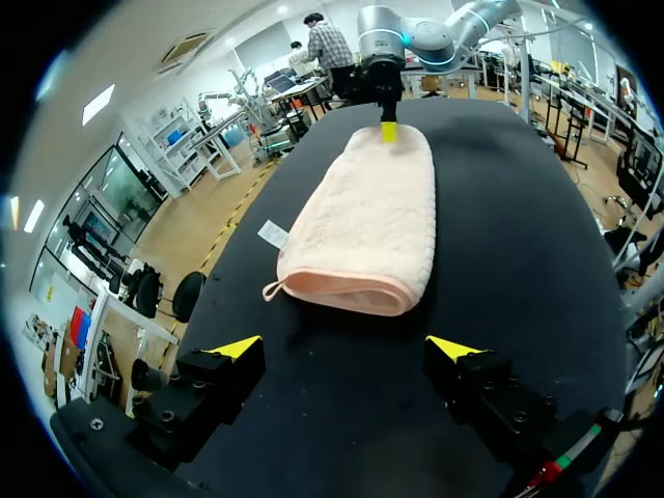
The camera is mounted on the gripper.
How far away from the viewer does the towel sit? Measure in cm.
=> 26.7 cm, roughly.
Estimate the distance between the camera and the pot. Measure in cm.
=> I can't spot any pot.
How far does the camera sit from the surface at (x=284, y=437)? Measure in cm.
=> Its depth is about 17.3 cm.
